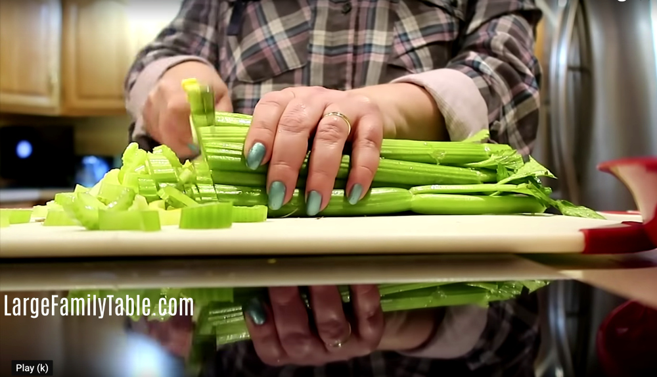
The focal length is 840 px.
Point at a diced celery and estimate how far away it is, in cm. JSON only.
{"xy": [129, 220], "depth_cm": 48.5}
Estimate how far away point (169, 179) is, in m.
0.585
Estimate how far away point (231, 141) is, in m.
0.565
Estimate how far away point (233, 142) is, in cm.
56.5
